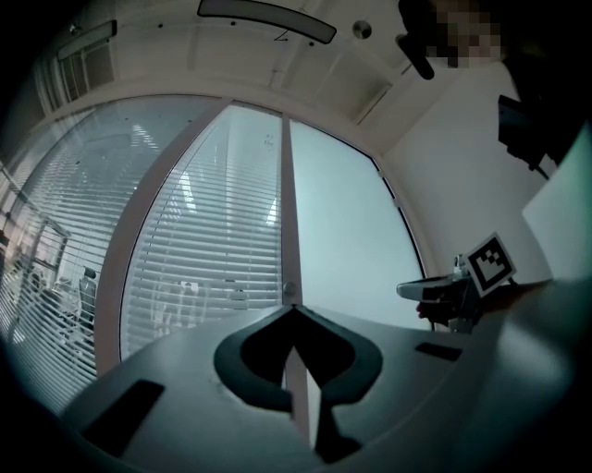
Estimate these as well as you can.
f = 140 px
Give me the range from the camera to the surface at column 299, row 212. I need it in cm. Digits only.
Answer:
49.8
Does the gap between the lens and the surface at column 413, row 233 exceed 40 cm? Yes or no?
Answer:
Yes
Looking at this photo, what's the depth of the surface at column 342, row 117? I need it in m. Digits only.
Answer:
1.650
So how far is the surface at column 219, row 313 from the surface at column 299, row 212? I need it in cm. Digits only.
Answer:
39.5
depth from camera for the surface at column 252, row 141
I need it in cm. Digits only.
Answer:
56.3
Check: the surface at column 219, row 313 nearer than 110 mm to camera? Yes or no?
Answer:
No
